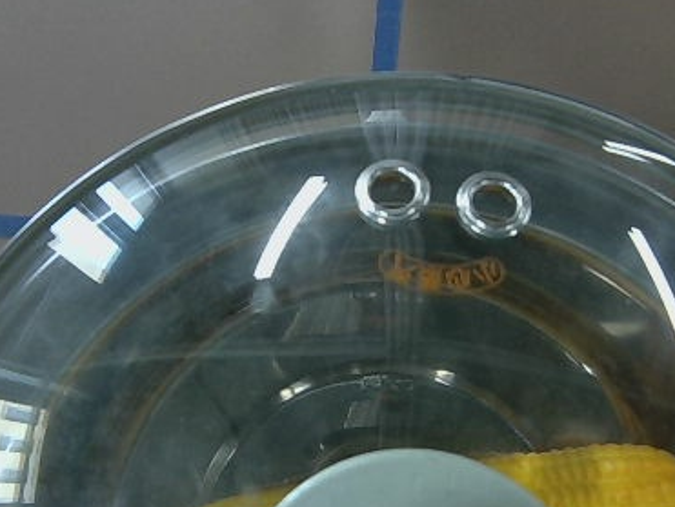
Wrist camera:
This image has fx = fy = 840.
Q1. camera to pixel 272,133 distance pls
Give it in m.
A1. 0.218 m

Q2. Estimate how far from the lens pixel 157,306 is. Give it in m.
A2. 0.230 m

Q3. Looking at this photo, what's the depth of pixel 426,149, in m?
A3. 0.218 m

